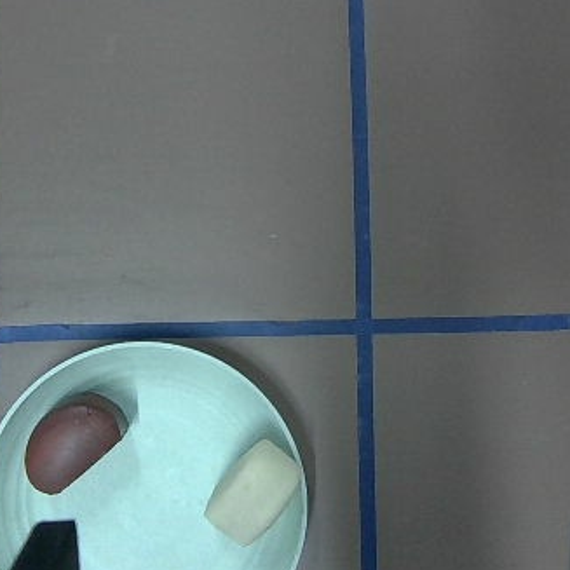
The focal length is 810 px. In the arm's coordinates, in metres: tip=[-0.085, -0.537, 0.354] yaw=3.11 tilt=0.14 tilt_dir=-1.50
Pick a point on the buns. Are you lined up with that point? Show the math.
Buns: pixel (74, 441)
Spot straight below the gripper: (286, 358)
Error right in the image ≈ -0.127 m
Error up in the image ≈ -0.043 m
Image right, in the arm's axes = (cos(yaw), sin(yaw)) = (cos(3.11), sin(3.11)) = (-1.000, 0.032)
Image up, in the arm's axes = (-sin(yaw), cos(yaw)) = (-0.032, -1.000)
Move = error right * image right + error up * image up = -0.127 * (-1.000, 0.032) + (-0.043) * (-0.032, -1.000) = (0.128, 0.039) m
Goal = tip + move = (-0.085, -0.537) + (0.128, 0.039) = (0.043, -0.498) m
Distance to move = sqrt(0.128^2 + 0.039^2) = 0.134 m
Lined up (within 0.02 m)? 0.134 >= 0.02, so no
